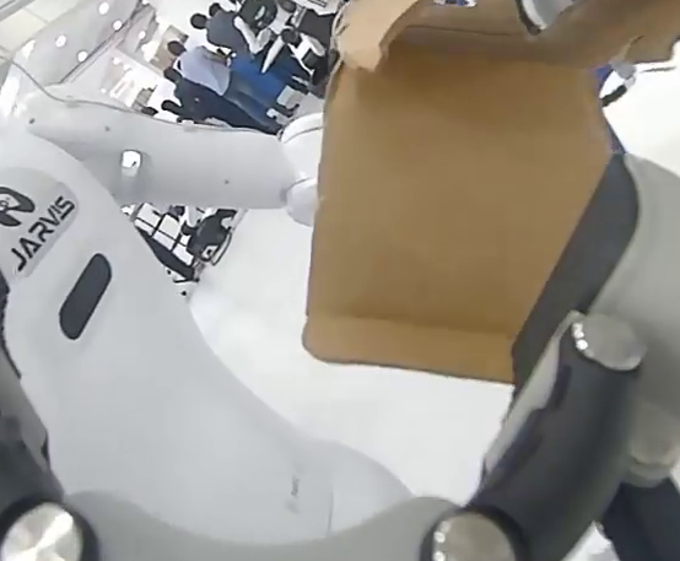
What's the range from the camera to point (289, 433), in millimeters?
~515 mm
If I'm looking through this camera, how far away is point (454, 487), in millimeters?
~1590 mm
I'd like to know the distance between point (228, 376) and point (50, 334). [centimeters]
~17.6 cm
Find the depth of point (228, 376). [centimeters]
~48.9 cm
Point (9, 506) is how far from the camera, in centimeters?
~6.7 cm
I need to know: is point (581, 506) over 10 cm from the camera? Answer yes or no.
no
